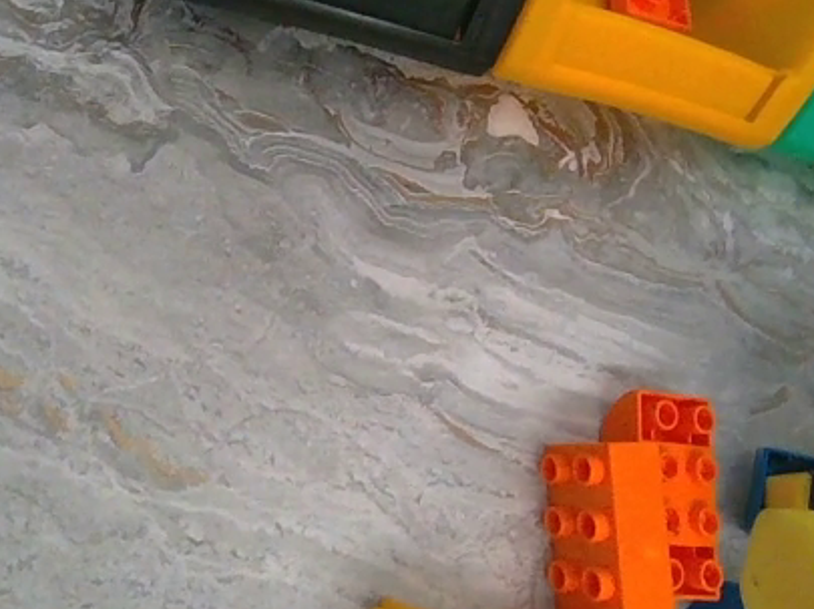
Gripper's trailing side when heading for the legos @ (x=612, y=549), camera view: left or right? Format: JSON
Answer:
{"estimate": "left"}
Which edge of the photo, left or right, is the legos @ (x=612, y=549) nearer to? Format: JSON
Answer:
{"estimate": "right"}
